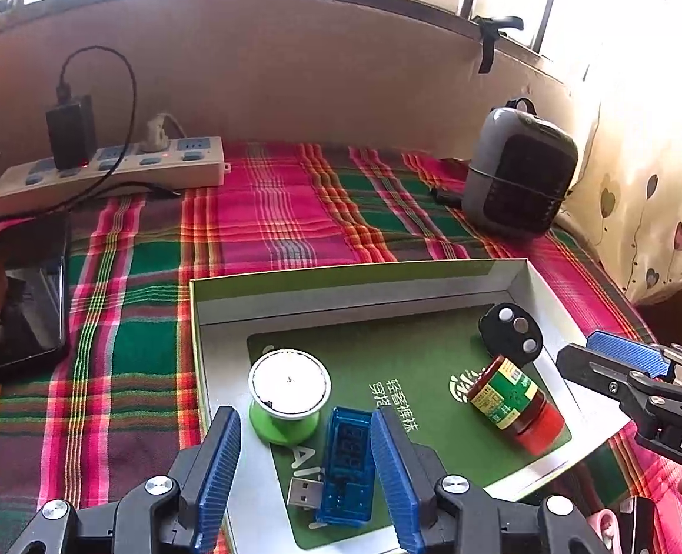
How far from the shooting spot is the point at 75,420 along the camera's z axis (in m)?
0.133

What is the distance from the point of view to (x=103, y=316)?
0.184 meters

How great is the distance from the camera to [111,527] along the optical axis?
53 millimetres

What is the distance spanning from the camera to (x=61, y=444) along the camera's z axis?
0.400 feet

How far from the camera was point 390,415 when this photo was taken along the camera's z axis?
0.105 metres

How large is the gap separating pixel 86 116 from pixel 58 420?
0.918 ft

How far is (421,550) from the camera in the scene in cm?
5.7

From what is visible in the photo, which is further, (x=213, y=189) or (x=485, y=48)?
(x=485, y=48)

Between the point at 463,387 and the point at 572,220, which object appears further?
the point at 572,220

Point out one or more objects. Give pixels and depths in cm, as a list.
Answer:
- green spool [289, 403]: 13.6 cm
- box [363, 285]: 21.6 cm
- red-capped jar [513, 403]: 16.8 cm
- plaid-covered bench [80, 394]: 14.4 cm
- blue USB tester [348, 467]: 13.7 cm

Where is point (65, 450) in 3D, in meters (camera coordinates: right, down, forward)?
(-0.130, 0.080, 0.120)

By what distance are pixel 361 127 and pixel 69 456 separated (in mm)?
460

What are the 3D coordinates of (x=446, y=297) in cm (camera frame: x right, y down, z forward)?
(7.5, 1.3, 24.9)

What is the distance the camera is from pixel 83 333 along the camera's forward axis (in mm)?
170

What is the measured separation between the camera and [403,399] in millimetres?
186

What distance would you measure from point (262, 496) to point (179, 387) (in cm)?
7.0

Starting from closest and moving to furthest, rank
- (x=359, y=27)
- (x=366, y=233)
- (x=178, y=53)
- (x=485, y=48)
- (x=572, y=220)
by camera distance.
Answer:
(x=366, y=233)
(x=178, y=53)
(x=359, y=27)
(x=485, y=48)
(x=572, y=220)

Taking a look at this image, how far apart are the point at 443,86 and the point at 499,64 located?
0.336 ft
